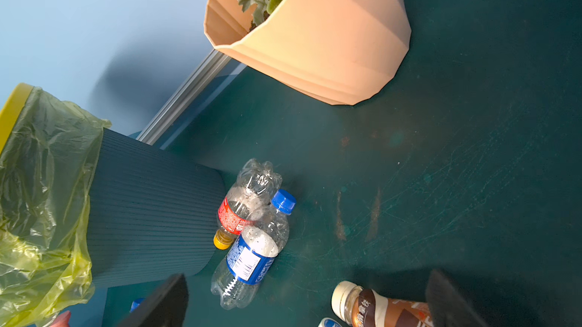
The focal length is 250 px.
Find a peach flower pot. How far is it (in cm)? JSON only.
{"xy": [330, 43], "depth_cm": 22.5}
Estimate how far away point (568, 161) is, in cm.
19.3
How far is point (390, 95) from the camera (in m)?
0.310
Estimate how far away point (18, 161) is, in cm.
25.6
